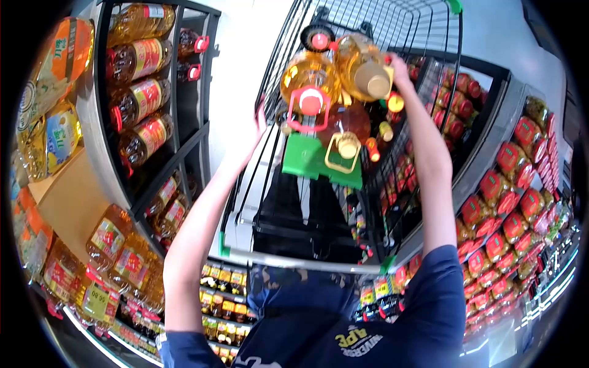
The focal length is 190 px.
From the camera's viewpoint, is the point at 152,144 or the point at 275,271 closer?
the point at 275,271

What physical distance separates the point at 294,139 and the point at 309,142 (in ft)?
0.16

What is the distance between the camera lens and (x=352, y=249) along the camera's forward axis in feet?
2.23

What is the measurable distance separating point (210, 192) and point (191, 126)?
35.85 inches

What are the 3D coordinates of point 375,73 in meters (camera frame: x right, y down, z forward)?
(0.166, -0.241, 0.336)

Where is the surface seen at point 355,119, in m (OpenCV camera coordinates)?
(0.156, -0.177, 0.489)

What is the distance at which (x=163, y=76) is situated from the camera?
0.55 m

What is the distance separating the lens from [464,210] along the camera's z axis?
34.8cm

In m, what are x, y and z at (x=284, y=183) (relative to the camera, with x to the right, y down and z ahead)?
(-0.055, -0.001, 0.741)

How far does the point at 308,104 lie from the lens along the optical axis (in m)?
0.35

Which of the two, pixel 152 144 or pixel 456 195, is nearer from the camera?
pixel 456 195

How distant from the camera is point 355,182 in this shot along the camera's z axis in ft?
1.91

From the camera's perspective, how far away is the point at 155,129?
1.865 feet

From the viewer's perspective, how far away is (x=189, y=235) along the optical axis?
24.7 cm

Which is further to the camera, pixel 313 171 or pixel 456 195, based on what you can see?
pixel 313 171

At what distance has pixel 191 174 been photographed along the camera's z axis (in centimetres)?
119.9

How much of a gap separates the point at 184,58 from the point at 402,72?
3.201 ft

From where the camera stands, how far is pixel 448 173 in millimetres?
248

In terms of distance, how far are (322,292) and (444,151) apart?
16.67 inches

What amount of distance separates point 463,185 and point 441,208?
0.861ft

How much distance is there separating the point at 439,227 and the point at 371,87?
28.8 centimetres
